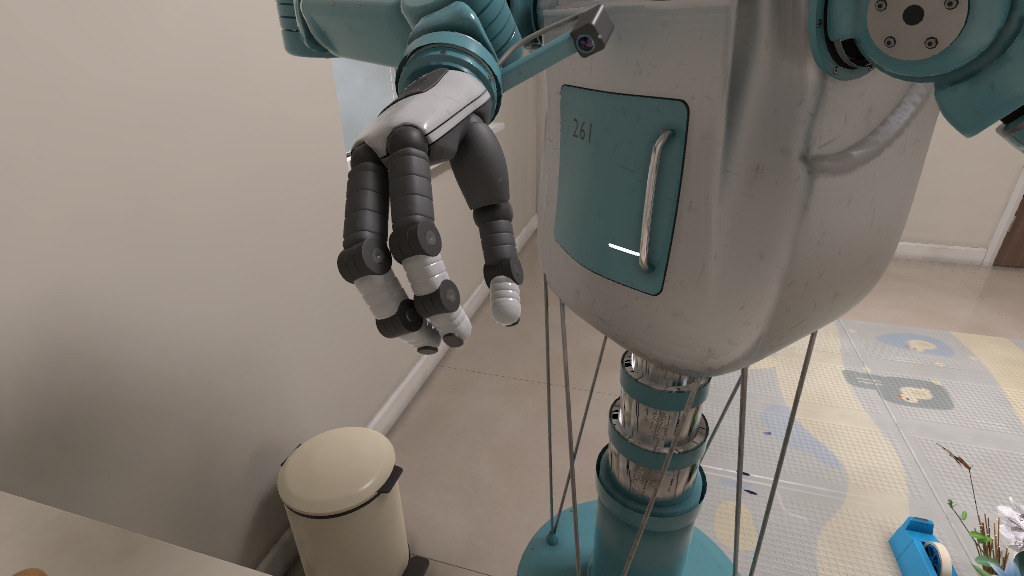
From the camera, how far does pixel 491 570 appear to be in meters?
1.290

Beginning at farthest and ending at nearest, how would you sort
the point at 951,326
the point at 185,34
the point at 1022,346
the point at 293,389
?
1. the point at 951,326
2. the point at 1022,346
3. the point at 293,389
4. the point at 185,34

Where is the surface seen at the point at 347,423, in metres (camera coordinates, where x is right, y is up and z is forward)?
(-0.489, -0.403, 1.518)

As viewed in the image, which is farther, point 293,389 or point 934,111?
point 293,389

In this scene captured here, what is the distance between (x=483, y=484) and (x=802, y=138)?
1.378m

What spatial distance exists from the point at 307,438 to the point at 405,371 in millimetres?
543

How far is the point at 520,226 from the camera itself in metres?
3.177

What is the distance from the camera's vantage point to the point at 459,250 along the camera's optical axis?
2.228 m

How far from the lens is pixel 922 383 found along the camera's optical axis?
1.929 m

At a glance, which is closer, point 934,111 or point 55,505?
point 934,111

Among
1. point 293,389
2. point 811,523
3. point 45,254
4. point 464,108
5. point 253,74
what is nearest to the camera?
point 464,108

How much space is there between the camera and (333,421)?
56.91 inches

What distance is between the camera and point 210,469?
1.039 metres

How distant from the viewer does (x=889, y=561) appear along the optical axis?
50.73 inches

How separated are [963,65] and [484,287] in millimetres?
2314

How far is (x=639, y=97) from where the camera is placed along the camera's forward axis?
47.6 cm

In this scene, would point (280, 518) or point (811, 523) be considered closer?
point (280, 518)

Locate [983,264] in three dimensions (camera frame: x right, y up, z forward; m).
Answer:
(2.662, 0.133, 2.883)

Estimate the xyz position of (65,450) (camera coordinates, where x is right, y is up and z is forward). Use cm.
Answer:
(-67.2, -24.4, 76.8)

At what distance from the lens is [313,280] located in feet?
4.223

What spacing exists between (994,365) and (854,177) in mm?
2321

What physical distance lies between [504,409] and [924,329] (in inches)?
75.94

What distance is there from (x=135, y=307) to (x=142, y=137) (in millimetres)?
278
